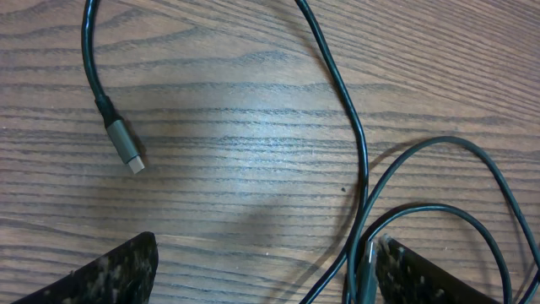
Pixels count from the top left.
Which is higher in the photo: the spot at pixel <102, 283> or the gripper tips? the gripper tips
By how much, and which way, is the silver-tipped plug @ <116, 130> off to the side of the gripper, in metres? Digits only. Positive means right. -0.078
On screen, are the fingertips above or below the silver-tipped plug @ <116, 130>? below
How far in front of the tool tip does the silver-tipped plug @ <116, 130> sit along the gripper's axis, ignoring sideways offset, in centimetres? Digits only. 5.9
